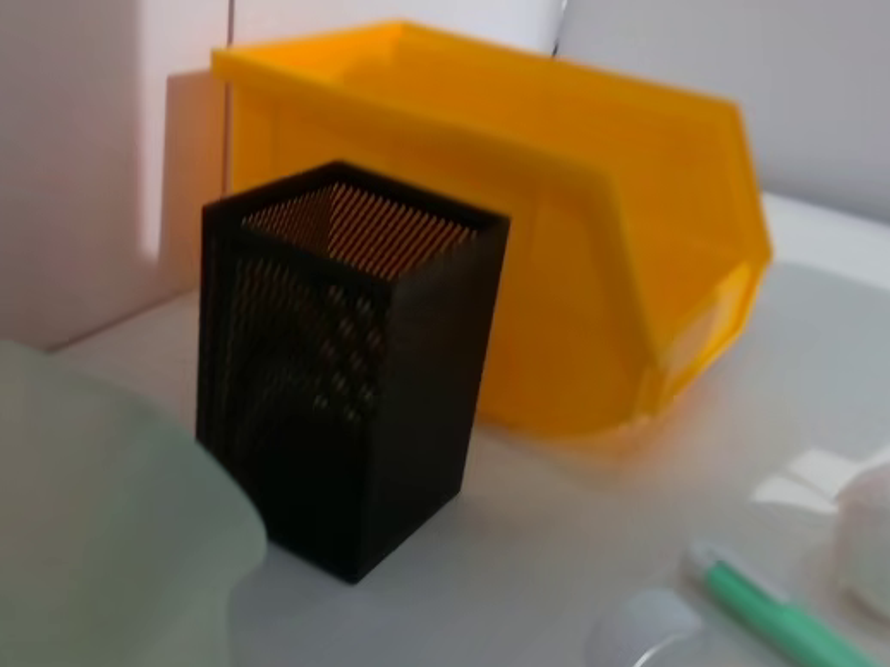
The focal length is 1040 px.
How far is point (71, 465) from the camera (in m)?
0.319
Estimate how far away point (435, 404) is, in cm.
34.2
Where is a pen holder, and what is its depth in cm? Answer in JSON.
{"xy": [349, 370], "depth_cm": 31.0}
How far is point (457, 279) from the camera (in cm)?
32.2
